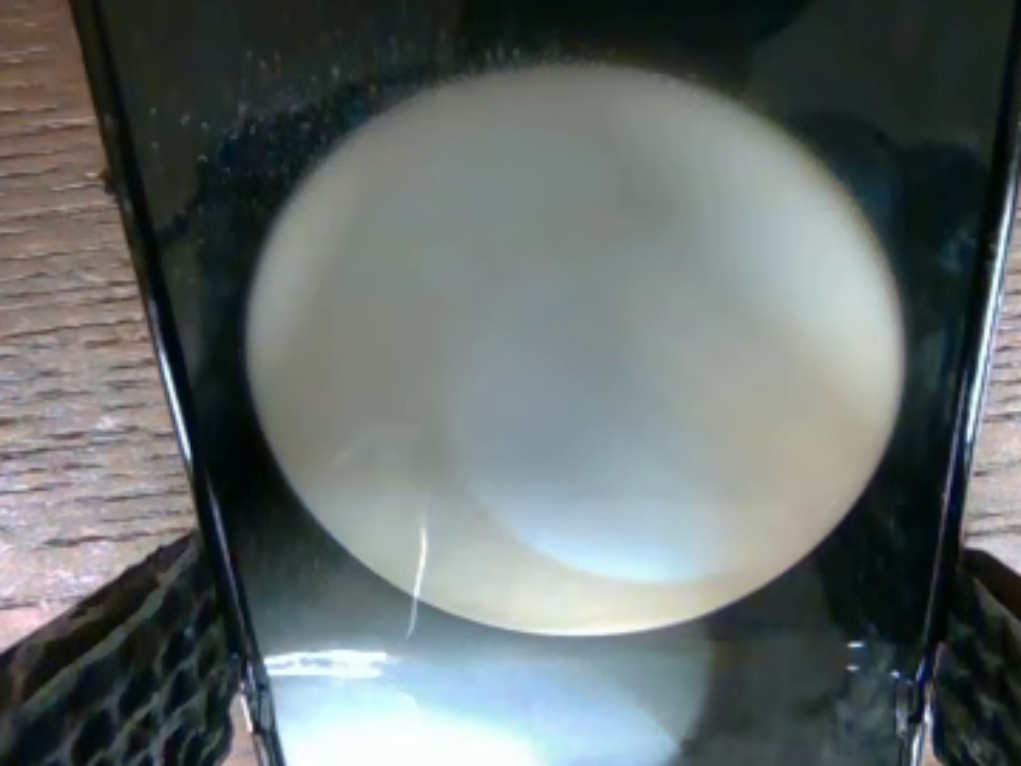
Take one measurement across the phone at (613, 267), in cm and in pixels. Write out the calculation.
Physical size ≈ 7.4 cm
Endpoints: (138, 272), (1003, 264)
Size in the image = √((1003 - 138)² + (272 - 264)²) = 865 px
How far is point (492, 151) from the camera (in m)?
0.071
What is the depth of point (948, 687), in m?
0.093
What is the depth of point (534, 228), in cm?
7.2
